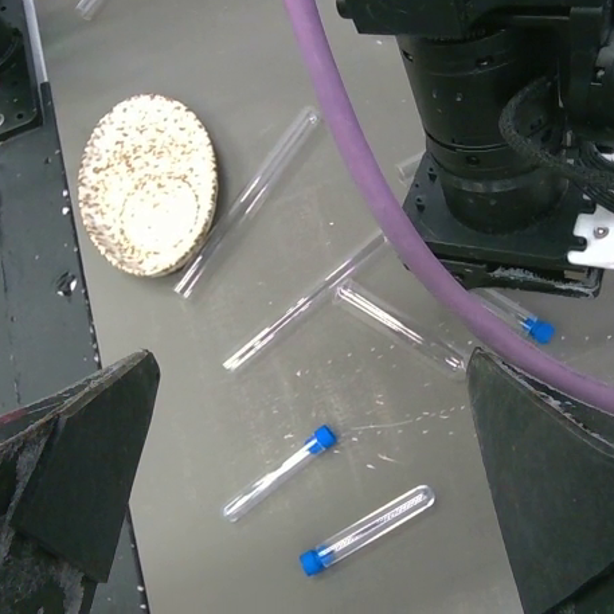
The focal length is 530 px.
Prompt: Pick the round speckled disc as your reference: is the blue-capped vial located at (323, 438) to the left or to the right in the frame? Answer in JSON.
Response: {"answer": "right"}

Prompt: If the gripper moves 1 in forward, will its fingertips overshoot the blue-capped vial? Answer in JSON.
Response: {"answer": false}

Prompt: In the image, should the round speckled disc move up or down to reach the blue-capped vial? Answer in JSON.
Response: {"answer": "down"}

